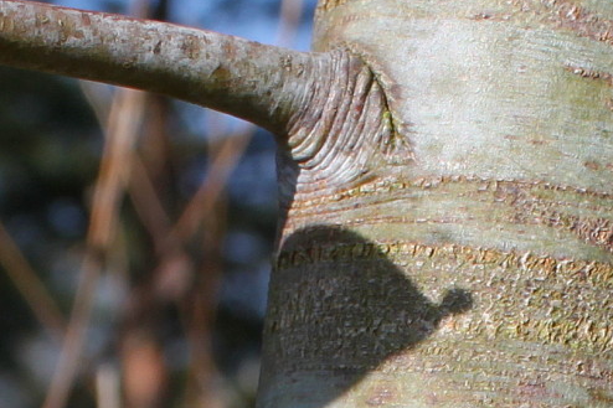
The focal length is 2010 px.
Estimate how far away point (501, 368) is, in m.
0.408
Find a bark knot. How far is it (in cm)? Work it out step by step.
Position in the image: (339, 122)
Edge pixels: (326, 189), (350, 52)
Size in pixels = √((350 − 326)² + (189 − 52)²) = 139 px
Actual size ≈ 3.0 cm
Distance = focal length × actual size ÷ size in pixels = 2010 × 3.0 ÷ 139 = 43.4 cm
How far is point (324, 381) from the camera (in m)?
0.423
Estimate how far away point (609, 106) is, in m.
0.421
